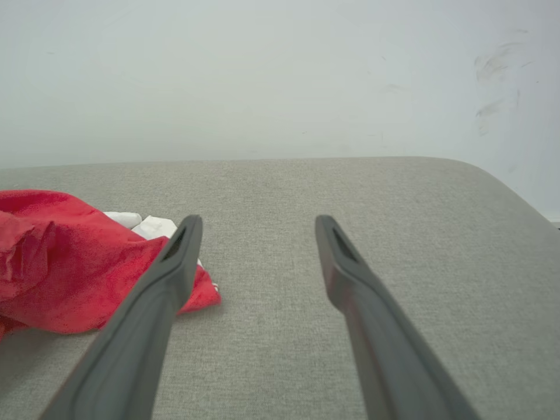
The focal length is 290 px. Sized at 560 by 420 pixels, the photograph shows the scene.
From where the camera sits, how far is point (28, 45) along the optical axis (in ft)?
1.544

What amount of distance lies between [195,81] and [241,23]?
5.18 inches

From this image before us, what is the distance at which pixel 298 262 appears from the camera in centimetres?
27.0

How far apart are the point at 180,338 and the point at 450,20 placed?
634 mm

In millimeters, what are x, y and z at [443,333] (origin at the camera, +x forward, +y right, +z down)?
(224, 123, 94)

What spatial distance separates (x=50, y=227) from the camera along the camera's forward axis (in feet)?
0.598

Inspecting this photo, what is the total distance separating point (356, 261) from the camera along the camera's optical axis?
8.5 cm

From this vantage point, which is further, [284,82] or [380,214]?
[284,82]

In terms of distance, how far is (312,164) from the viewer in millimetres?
451

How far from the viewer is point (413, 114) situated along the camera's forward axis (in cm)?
59.1

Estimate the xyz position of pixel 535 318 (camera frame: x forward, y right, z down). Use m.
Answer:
(0.239, 0.206, 0.088)

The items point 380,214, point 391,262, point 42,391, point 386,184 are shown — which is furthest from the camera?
point 386,184

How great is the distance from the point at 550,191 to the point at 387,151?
438mm

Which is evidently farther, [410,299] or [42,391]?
[410,299]

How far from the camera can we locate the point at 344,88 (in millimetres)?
554

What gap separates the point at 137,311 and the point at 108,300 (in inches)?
6.87

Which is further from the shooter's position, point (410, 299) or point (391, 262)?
point (391, 262)

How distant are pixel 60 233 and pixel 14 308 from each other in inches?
2.33

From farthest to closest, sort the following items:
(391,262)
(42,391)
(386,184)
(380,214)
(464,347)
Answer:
(386,184)
(380,214)
(391,262)
(464,347)
(42,391)

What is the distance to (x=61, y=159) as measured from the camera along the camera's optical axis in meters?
0.605

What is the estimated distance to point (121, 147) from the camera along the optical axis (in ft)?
1.959

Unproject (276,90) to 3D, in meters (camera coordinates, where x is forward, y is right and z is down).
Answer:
(0.548, -0.008, -0.231)

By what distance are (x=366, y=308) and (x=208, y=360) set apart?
16.6 centimetres
